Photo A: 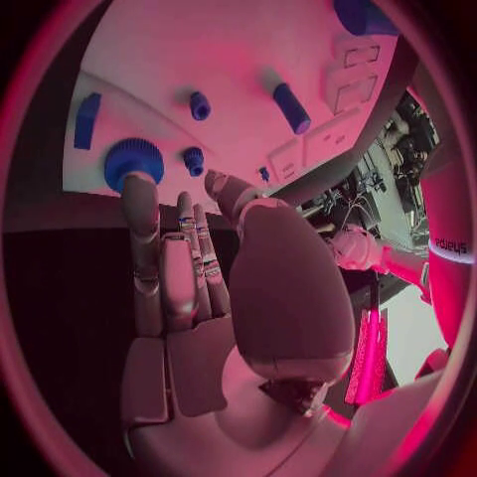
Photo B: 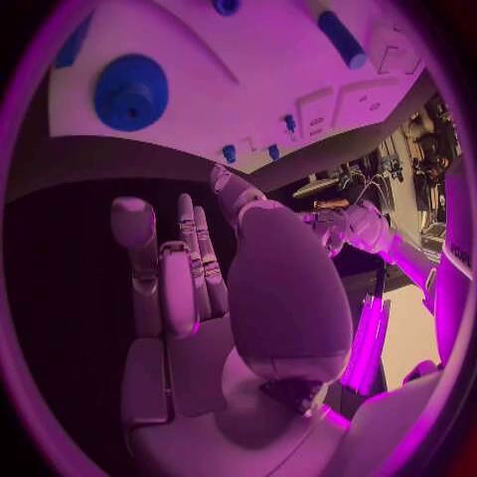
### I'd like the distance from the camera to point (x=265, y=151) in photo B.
Depth: 26.5cm.

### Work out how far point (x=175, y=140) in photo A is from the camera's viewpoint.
Approximately 11.0cm.

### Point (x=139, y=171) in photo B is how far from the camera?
18.8cm from the camera.

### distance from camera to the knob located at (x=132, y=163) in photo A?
Around 9.3cm.

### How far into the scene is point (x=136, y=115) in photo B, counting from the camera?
Estimated at 6.9cm.

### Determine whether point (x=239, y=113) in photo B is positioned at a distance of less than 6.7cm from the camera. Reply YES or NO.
NO

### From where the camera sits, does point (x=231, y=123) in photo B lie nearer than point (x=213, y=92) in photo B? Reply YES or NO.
NO

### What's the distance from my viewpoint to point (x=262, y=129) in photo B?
Close to 18.6cm.

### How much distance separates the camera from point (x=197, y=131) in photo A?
The depth is 10.5cm.

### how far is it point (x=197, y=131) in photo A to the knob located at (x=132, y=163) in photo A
~6.4cm

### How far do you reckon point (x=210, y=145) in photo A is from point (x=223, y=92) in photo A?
Straight line: 5.4cm.

